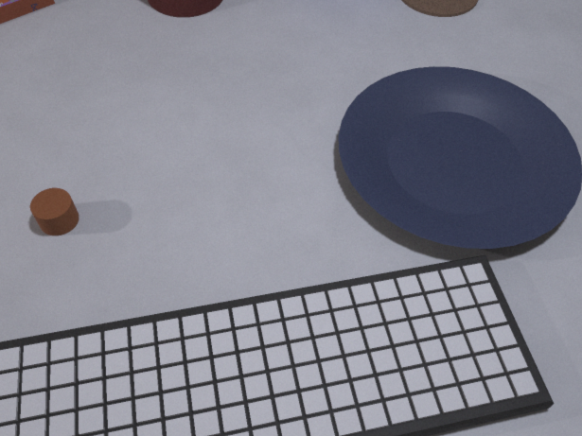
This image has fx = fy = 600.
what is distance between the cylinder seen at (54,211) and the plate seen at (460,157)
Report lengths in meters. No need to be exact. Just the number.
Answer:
0.37
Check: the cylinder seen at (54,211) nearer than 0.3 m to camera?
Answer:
no
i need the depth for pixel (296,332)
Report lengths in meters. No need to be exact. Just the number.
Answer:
0.45
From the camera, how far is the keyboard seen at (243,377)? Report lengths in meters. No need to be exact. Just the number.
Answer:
0.44
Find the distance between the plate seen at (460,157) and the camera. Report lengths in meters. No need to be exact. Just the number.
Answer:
0.58
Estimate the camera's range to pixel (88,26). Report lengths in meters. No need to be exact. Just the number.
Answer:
0.69
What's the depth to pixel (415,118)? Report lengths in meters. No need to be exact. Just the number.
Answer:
0.61
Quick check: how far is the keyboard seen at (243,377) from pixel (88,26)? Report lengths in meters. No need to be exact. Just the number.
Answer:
0.46
